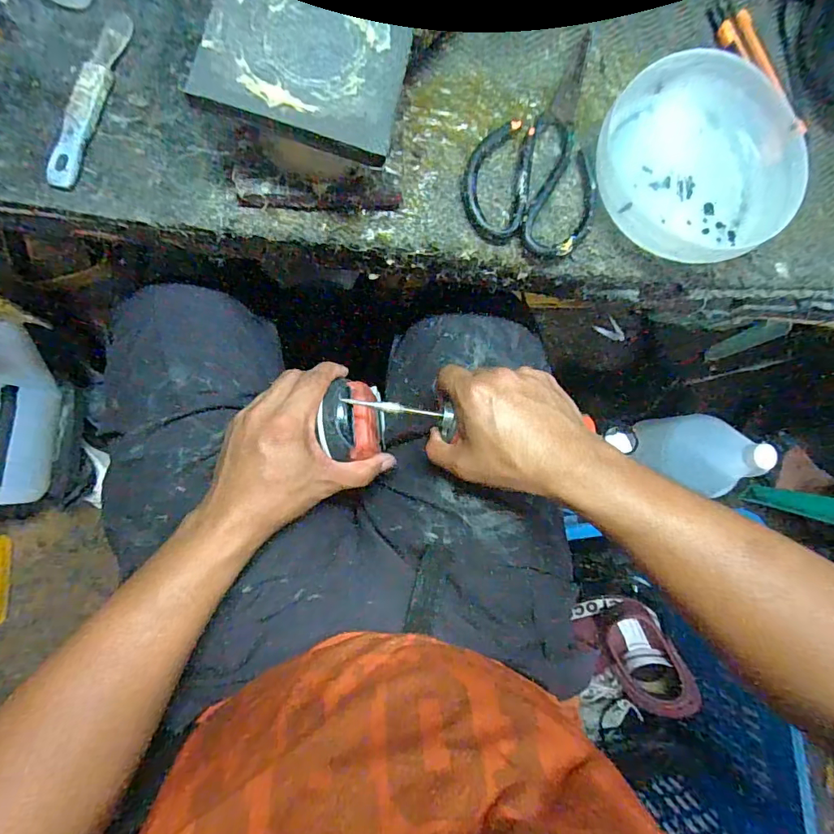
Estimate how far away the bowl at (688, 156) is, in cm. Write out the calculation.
Edges: (701, 48), (701, 264)
Actual span across the line of sight: about 16.6 cm
Span in the image = 264 - 48 = 216 px
Focal length: about 460 px
Depth = focal length * actual span / span in the image = 460 * 16.6 / 216 = 35.4 cm
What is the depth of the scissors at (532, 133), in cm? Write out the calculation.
Edges: (589, 31), (489, 242)
Actual span across the line of sight: about 17.6 cm
Span in the image = sqrt((589 - 489)^2 + (242 - 31)^2) = 233 px
Depth = focal length * actual span / span in the image = 460 * 17.6 / 233 = 34.7 cm
